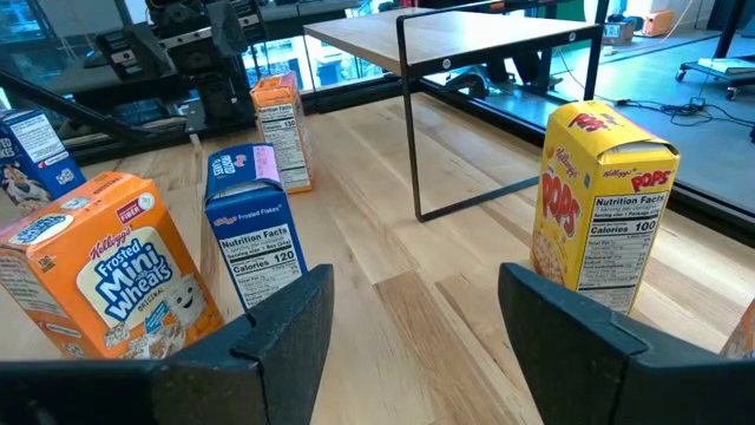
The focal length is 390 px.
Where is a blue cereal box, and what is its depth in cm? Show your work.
Pixel: (248, 211)
Edge pixels: (215, 234), (291, 213)
Size in the image = sqrt((291 - 215)**2 + (234 - 213)**2) = 79 px
True size ~ 4.0 cm
Depth = focal length * true size / size in the image = 390 * 4.0 / 79 = 19.7 cm
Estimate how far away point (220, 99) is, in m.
0.63
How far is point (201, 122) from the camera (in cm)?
65.8
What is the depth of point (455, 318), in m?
0.27
